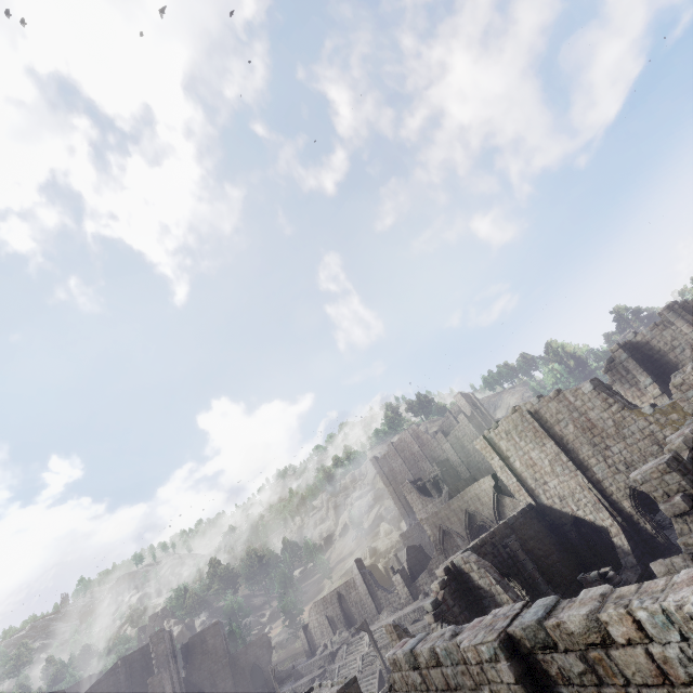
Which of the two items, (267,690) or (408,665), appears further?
(267,690)

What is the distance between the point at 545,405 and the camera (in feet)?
83.9

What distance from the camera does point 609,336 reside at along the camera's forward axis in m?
77.2

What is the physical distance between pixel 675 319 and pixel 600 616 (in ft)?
96.6

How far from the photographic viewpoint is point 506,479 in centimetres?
2889

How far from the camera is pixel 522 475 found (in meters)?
28.0

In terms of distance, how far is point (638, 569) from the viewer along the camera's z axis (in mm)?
20469

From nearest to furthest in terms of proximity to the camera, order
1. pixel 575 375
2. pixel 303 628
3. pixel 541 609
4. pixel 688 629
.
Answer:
1. pixel 688 629
2. pixel 541 609
3. pixel 303 628
4. pixel 575 375

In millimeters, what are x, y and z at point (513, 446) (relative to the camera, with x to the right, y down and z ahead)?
(13594, 8139, 28156)

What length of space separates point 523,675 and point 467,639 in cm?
135

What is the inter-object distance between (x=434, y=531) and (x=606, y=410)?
21.2 m

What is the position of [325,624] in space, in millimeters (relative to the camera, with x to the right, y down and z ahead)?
(-2681, 35269, 44000)

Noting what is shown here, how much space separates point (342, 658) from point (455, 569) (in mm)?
25712

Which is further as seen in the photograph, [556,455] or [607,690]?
[556,455]

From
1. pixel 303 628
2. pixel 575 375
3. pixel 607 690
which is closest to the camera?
pixel 607 690

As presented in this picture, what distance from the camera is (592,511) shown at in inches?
945

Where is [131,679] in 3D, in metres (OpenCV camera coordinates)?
(-26.01, 40.30, 41.94)

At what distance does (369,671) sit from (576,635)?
3547cm

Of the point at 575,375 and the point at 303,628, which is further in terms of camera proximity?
the point at 575,375

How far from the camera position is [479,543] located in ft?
77.2

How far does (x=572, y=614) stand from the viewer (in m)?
5.61

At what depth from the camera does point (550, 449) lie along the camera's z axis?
2533 cm

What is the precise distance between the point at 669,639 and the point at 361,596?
147ft
